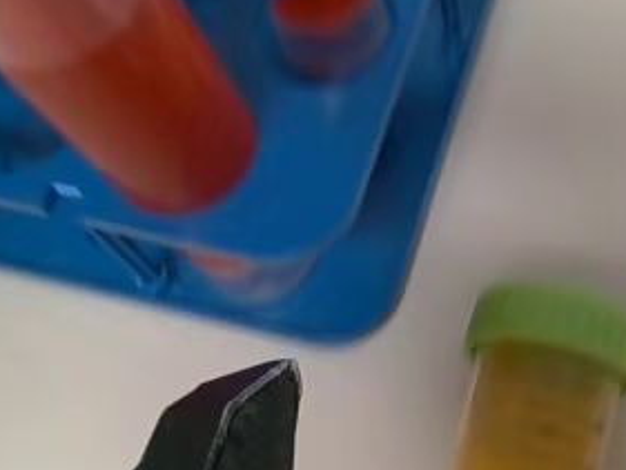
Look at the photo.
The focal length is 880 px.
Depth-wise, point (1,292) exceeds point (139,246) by 3 cm.
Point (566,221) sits 19 cm from the camera.
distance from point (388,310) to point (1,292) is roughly 9 cm
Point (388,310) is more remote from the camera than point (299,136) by 3 cm.
